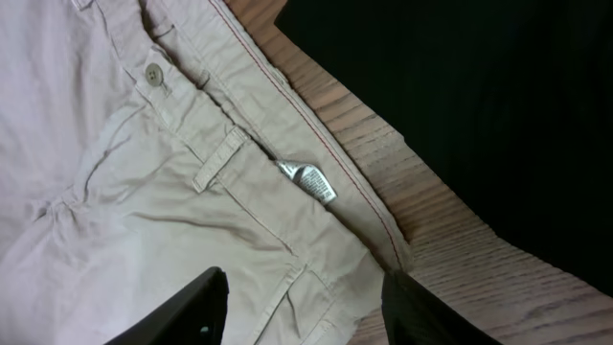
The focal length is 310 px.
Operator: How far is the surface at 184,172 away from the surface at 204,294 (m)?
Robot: 0.180 metres
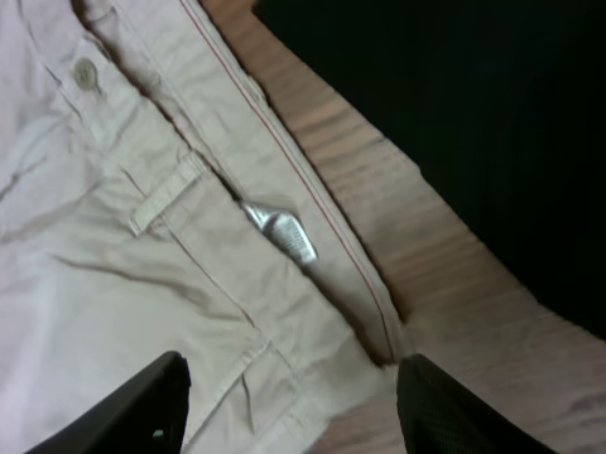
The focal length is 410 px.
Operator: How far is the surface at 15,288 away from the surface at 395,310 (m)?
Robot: 0.259 metres
